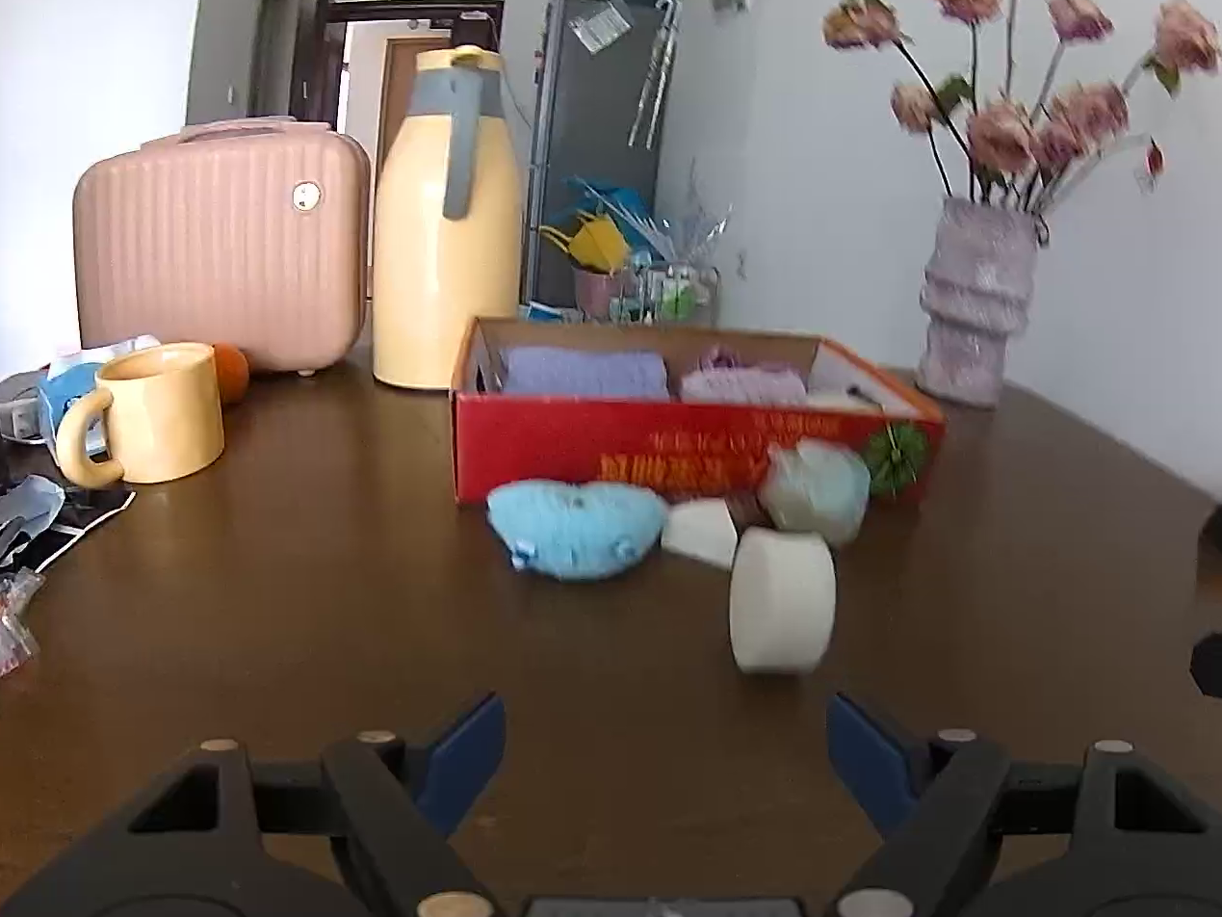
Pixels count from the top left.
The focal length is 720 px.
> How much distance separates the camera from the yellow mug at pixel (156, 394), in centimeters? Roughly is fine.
37 cm
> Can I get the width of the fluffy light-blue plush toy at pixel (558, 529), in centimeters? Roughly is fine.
5 cm
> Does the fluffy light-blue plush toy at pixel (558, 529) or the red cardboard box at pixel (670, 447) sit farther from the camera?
the red cardboard box
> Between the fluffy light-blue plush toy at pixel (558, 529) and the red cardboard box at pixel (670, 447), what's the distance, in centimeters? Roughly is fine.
11 cm
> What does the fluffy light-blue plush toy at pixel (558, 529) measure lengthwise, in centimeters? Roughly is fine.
8 cm
